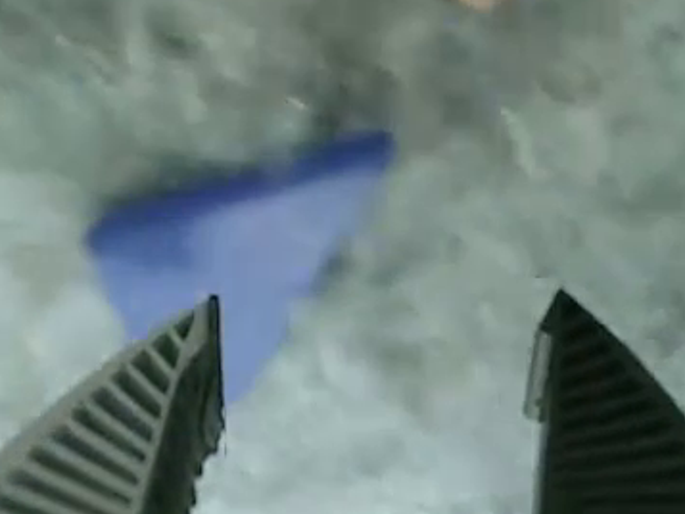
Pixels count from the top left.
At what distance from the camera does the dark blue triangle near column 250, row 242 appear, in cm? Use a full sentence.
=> Along the camera's viewing axis, the dark blue triangle near column 250, row 242 is 13.8 centimeters out.
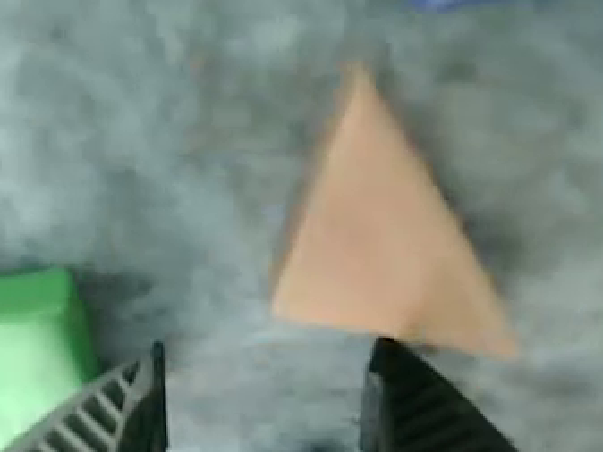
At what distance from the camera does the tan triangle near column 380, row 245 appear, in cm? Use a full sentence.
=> Along the camera's viewing axis, the tan triangle near column 380, row 245 is 10.0 centimeters out.
